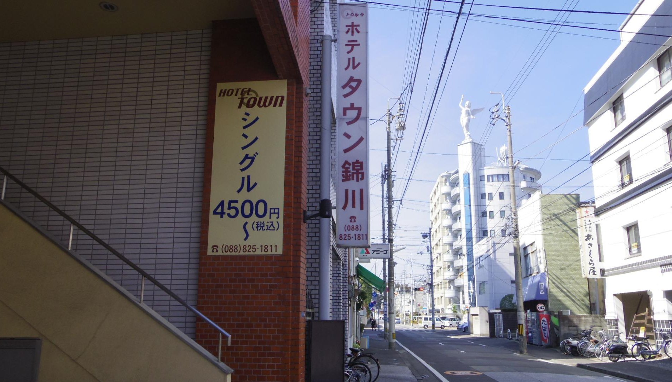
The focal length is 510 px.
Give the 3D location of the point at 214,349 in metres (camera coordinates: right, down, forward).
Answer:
(-1.78, 2.31, 7.48)

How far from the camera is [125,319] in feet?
21.2

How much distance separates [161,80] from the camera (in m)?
8.69

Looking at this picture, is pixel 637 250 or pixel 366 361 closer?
pixel 366 361

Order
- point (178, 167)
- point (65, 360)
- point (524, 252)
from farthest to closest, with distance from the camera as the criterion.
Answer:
point (524, 252)
point (178, 167)
point (65, 360)

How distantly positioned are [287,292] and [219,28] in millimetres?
4551

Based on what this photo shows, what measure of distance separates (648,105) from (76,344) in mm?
21321

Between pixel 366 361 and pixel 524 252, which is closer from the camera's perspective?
pixel 366 361

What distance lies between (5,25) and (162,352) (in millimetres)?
6204

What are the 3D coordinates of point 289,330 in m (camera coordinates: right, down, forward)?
(-0.67, 2.00, 7.37)

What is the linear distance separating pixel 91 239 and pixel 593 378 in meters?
13.2

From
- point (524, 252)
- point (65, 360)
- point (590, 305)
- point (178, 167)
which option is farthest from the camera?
point (524, 252)

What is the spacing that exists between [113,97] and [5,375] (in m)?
4.52

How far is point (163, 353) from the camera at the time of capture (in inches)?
250

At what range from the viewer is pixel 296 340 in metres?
7.40

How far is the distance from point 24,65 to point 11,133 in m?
1.25

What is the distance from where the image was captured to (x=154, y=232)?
8109mm

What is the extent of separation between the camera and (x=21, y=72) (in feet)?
29.5

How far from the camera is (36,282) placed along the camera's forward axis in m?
6.61

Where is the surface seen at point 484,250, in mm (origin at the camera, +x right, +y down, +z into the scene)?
(16932, 6825, 58375)

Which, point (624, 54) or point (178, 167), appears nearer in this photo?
point (178, 167)

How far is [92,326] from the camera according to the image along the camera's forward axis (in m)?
6.49

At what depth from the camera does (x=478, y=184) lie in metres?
76.5
